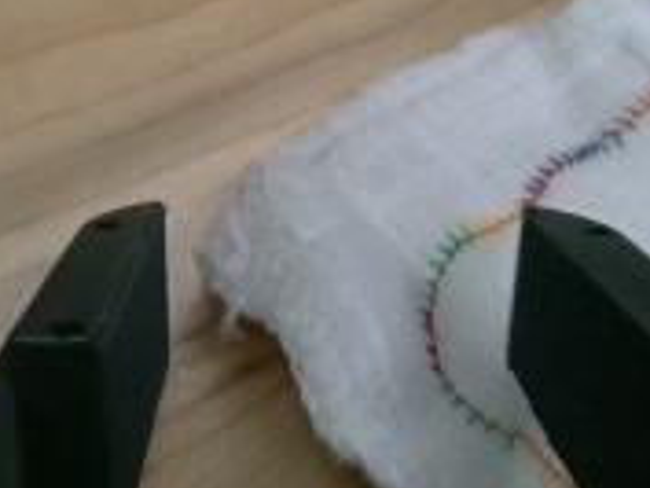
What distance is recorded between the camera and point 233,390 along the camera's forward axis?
109 millimetres

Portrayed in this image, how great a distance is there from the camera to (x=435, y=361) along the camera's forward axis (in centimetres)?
9.8

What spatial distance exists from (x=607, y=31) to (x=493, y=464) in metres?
0.09

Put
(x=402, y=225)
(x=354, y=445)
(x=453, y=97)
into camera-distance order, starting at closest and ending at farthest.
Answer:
(x=354, y=445) < (x=402, y=225) < (x=453, y=97)

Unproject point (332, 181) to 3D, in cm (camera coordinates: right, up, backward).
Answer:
(0.1, 0.9, -11.3)

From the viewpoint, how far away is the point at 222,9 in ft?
0.47

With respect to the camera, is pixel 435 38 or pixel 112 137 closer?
pixel 112 137

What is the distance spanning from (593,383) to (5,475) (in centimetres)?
5.4

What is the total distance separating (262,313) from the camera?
3.70 inches

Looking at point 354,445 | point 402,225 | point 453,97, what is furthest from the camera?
point 453,97

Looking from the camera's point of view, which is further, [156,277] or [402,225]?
[402,225]

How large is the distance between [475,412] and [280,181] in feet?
0.12

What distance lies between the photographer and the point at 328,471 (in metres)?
0.11

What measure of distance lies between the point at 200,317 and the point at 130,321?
3.3 centimetres

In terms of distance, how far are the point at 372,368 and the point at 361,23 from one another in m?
0.08

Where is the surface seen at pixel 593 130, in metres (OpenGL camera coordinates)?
(0.046, 0.020, -0.142)

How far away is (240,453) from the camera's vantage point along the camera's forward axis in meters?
0.11

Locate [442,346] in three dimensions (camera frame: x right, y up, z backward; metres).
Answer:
(0.014, -0.012, -0.099)

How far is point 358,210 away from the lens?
114 millimetres

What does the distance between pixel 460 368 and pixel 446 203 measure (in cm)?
3.4

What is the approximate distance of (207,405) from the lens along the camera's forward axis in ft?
0.35

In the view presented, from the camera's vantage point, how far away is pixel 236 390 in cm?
10.9
